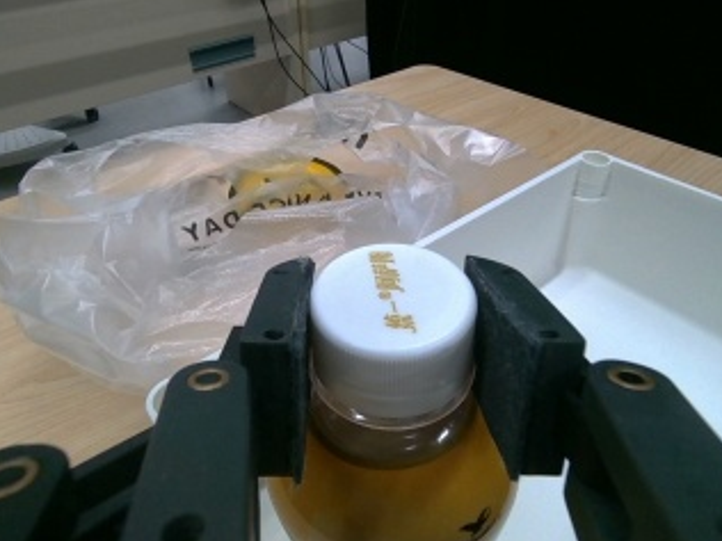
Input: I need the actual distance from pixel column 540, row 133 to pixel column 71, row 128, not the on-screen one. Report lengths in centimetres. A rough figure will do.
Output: It's about 195 cm.
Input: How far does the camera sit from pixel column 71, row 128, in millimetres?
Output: Roughly 1886 mm from the viewpoint.
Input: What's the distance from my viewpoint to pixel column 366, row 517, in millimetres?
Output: Pixel column 366, row 517 sits about 78 mm away.
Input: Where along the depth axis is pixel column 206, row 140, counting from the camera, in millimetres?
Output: Depth: 347 mm.
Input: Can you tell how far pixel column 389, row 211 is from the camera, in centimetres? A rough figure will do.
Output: I'd say 24 cm.
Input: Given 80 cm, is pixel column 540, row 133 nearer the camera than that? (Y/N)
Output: Y
